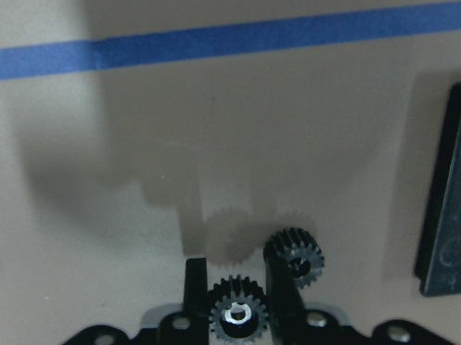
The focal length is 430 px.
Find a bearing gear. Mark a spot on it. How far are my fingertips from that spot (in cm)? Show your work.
Where the fingertips would meet: pixel (236, 284), depth: about 16.0 cm
Bearing gear: pixel (294, 245), depth: about 16.0 cm
Forward = object depth - fingertip depth = 16.0 - 16.0 = 0.0 cm
Right of the fingertips: about 2.2 cm
Down from the fingertips: about -1.5 cm
Total distance = sqrt(forward^2 + right^2 + down^2) = sqrt(0.0^2 + 2.2^2 + (-1.5)^2) = 2.7 cm
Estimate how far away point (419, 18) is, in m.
0.148
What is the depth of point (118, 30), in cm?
13.6
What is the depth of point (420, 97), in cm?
15.7
